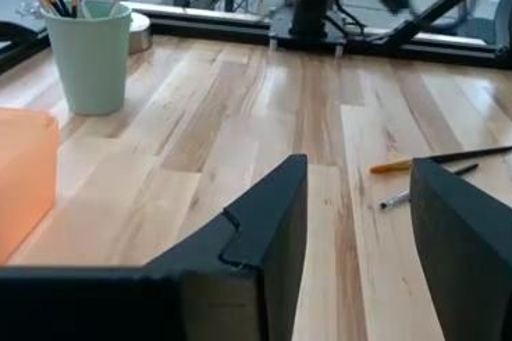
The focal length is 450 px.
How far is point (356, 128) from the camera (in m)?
0.520
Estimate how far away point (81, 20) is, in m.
0.423
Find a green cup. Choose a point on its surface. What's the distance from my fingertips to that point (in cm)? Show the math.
Where the fingertips would meet: pixel (364, 187), depth ≈ 11.0 cm
Green cup: pixel (89, 41), depth ≈ 43.5 cm
Ahead = object depth - fingertip depth = 43.5 - 11.0 = 32.5 cm
Right of the fingertips ≈ -23.7 cm
Down from the fingertips ≈ -8.5 cm
Total distance = sqrt(ahead^2 + right^2 + down^2) = sqrt(32.5^2 + (-23.7)^2 + (-8.5)^2) = 41.1 cm
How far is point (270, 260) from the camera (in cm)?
6.4
